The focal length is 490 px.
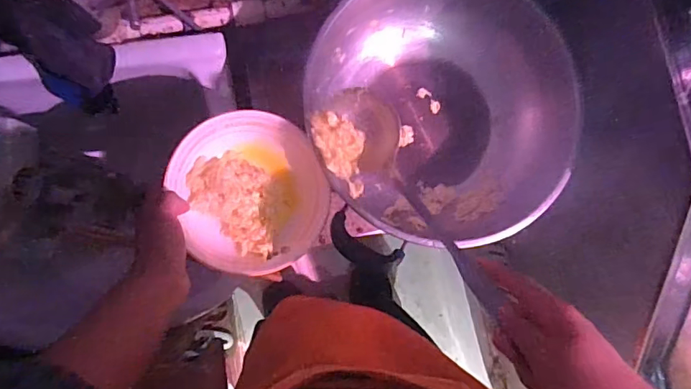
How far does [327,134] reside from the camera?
1.692ft

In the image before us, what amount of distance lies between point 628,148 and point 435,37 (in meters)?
0.283

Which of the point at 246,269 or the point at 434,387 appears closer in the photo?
the point at 434,387

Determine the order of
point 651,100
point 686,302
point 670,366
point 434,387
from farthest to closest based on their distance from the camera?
point 670,366 → point 686,302 → point 651,100 → point 434,387

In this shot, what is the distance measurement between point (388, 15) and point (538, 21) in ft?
0.623

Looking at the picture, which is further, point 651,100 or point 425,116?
point 425,116

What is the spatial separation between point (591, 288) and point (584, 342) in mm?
325

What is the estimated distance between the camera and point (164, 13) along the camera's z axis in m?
0.626

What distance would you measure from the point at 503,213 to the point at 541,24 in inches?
9.30

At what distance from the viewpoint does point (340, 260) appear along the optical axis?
1.216 m

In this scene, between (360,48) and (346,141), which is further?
(360,48)

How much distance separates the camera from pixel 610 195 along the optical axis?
562 millimetres

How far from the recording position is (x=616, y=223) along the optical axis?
1.857 feet

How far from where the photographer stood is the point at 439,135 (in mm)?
693

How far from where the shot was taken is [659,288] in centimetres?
53.7

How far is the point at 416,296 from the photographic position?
4.200 feet

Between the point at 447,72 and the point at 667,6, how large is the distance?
0.909 ft

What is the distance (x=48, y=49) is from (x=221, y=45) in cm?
19.3

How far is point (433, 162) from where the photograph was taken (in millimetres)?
699

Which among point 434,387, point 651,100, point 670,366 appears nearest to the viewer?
point 434,387

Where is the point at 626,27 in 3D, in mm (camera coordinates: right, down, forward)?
(296, -175, 499)

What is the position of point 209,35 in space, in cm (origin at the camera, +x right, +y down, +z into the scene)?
(-17.6, -20.6, 63.3)

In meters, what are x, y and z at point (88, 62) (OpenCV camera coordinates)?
(-0.291, -0.150, 0.561)
